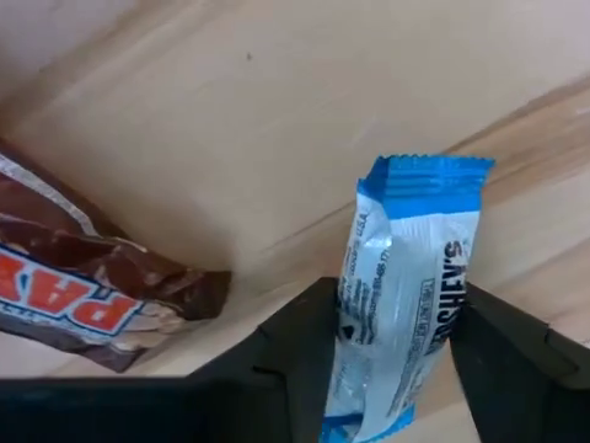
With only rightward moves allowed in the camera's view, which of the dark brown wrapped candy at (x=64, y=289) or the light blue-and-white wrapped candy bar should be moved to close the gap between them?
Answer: The dark brown wrapped candy
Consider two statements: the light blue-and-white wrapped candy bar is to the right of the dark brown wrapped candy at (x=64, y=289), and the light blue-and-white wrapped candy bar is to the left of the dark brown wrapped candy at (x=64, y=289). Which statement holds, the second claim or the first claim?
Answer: The first claim
